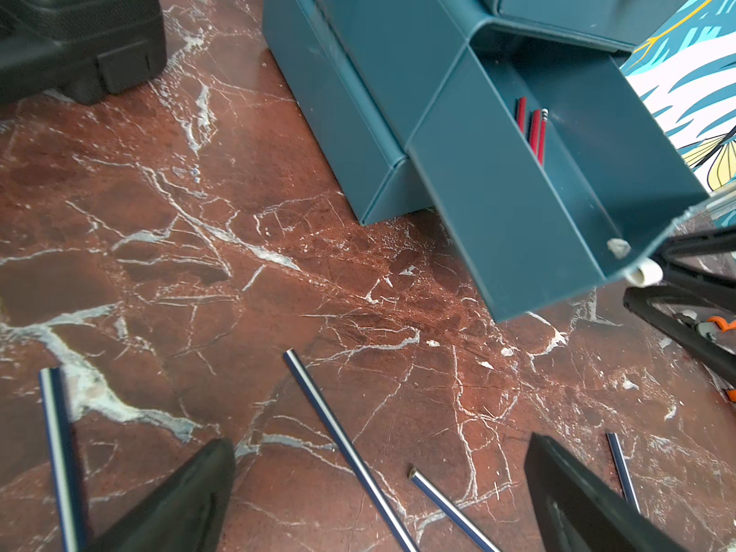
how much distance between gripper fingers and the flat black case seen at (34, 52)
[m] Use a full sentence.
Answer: The gap between the jaw tips and the flat black case seen at (34, 52) is about 0.243m.
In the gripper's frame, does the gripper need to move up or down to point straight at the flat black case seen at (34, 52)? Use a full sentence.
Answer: For pointing at the flat black case seen at (34, 52), the required vertical shift in the end effector's frame is up.
